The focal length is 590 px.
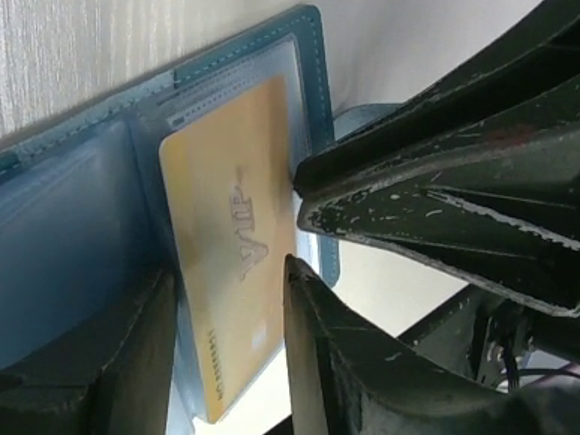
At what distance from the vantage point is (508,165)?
0.15 metres

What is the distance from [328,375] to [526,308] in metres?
0.38

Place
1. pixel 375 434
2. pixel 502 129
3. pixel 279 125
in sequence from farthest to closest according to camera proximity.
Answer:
pixel 279 125
pixel 502 129
pixel 375 434

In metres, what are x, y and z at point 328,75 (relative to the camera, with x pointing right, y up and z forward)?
(0.012, 0.045, 0.185)

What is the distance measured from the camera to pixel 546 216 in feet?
0.51

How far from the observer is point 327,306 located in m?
0.11

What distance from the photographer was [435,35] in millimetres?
237

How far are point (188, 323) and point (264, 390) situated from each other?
76 mm

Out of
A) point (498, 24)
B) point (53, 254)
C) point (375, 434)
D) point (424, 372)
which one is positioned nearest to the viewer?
point (375, 434)

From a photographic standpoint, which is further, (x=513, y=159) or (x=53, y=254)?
(x=513, y=159)

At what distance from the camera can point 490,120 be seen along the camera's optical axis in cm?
14.5

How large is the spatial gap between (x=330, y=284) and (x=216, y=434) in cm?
6.5

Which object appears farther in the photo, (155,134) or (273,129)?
(273,129)

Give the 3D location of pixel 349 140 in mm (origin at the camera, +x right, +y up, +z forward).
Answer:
(17, 22, 168)

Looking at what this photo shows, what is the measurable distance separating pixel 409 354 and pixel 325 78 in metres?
0.11

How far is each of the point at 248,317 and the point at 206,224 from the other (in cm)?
3.6

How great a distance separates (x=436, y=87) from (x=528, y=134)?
0.03 metres

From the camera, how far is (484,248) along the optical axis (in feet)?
0.56

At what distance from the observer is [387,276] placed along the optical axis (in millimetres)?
268

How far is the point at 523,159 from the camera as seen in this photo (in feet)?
0.49

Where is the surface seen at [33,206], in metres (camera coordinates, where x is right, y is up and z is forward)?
(-0.050, 0.002, 0.110)

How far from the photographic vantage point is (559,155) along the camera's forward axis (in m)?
0.15

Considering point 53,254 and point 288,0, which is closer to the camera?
point 53,254
